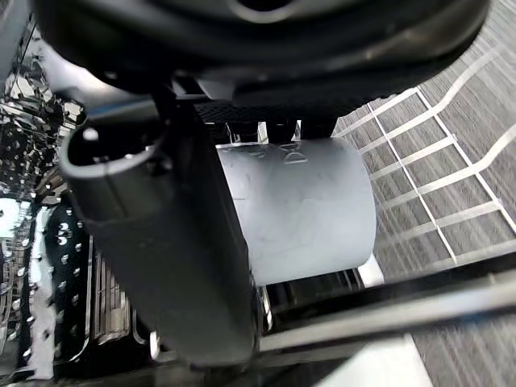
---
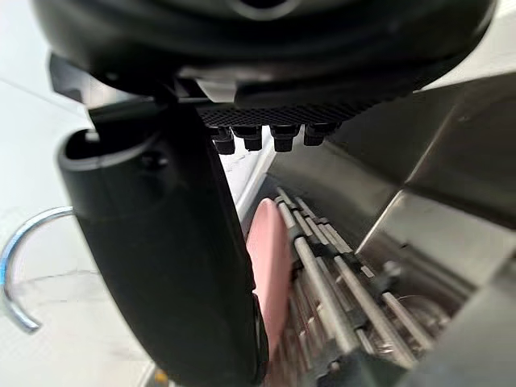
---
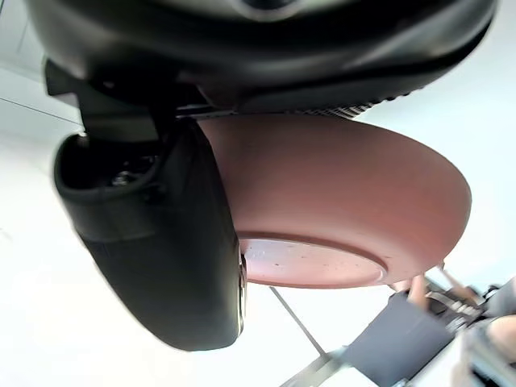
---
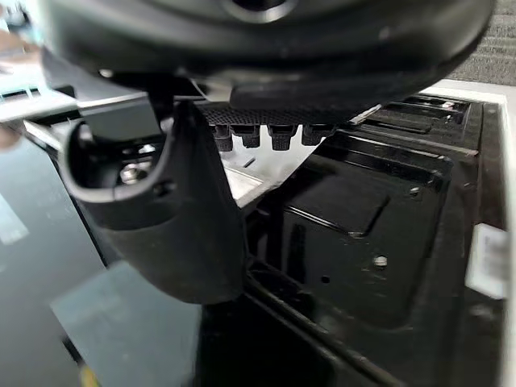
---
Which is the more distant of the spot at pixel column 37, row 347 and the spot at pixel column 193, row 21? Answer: the spot at pixel column 37, row 347
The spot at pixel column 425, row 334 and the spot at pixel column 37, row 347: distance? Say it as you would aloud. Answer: seventeen centimetres
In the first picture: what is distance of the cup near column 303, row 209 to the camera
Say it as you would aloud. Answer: nine centimetres
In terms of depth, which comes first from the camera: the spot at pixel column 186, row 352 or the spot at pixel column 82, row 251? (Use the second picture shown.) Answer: the spot at pixel column 186, row 352
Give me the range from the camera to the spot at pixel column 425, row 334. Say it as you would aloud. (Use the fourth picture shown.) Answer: eleven centimetres
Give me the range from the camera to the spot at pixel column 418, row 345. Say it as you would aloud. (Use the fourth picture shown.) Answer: ten centimetres
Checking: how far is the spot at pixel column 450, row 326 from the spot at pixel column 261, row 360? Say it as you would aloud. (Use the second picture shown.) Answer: six centimetres
